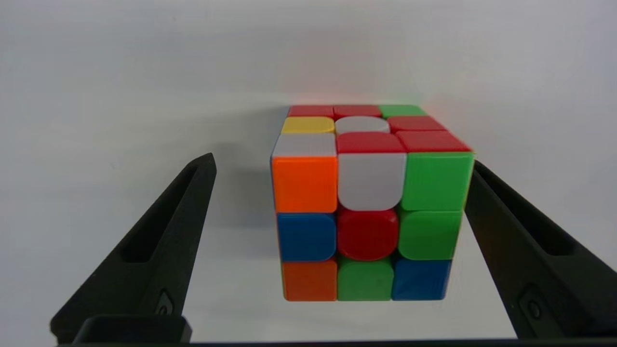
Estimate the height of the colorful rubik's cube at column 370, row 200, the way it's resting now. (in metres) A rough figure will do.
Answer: Its top is 0.06 meters up.
